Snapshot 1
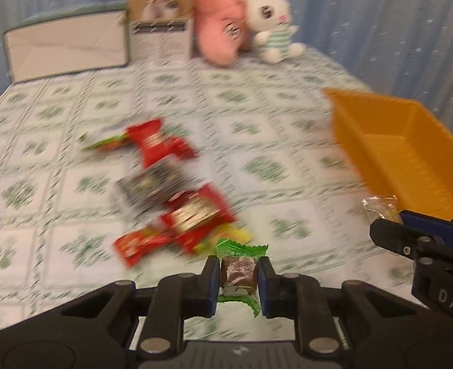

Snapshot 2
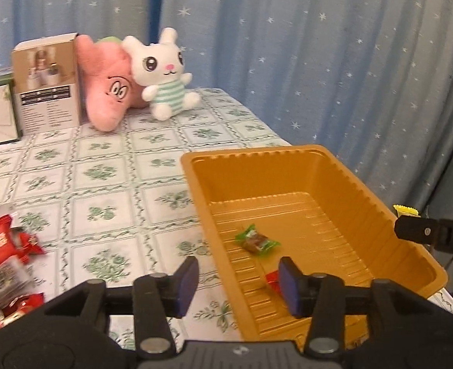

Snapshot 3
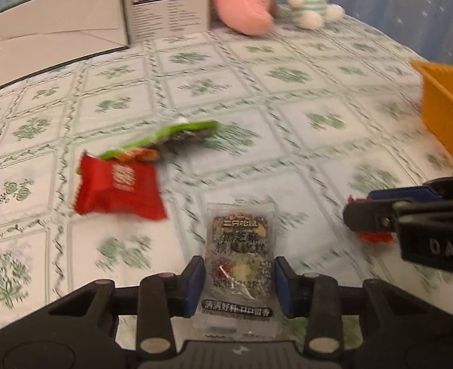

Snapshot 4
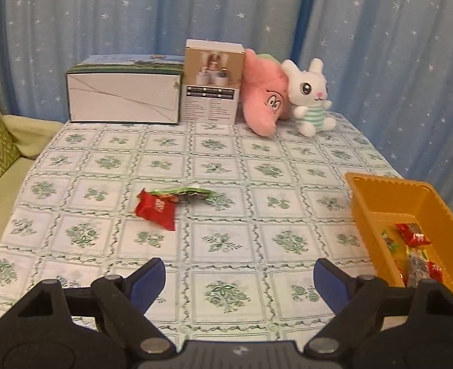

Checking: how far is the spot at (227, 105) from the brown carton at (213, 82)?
67 millimetres
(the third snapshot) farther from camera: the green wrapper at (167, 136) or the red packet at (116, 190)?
the green wrapper
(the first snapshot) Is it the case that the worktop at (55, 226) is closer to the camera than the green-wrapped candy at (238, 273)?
no
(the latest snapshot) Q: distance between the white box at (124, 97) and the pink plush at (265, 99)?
323 millimetres
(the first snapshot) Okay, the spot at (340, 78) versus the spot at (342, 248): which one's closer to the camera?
the spot at (342, 248)
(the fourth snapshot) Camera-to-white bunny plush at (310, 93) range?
629 millimetres
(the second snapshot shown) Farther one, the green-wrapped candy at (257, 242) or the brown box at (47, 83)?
the brown box
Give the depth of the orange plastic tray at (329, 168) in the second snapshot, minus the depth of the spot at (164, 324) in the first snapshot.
313 millimetres
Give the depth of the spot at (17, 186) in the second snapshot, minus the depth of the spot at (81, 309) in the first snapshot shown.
280 millimetres
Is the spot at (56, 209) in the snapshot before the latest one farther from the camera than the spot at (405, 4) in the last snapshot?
no
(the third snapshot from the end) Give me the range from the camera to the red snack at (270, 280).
272 millimetres
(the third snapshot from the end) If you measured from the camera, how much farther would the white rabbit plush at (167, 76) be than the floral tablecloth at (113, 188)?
150 millimetres
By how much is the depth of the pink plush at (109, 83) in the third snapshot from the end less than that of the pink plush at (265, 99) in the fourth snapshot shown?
140 millimetres
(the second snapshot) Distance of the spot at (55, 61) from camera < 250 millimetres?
no
